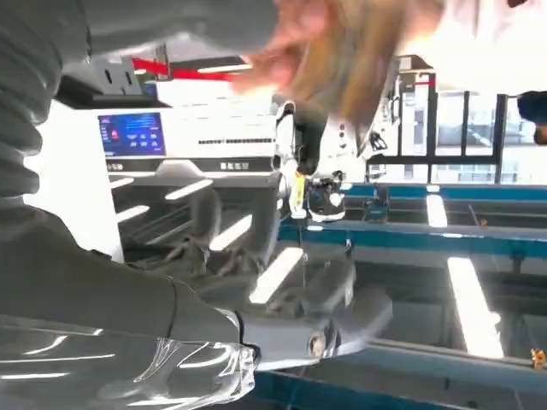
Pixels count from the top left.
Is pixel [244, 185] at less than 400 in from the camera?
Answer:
yes
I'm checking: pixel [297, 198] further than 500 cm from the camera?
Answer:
no
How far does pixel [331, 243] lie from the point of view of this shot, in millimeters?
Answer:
around 4667 mm
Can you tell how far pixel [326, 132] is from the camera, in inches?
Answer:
around 74.3 in
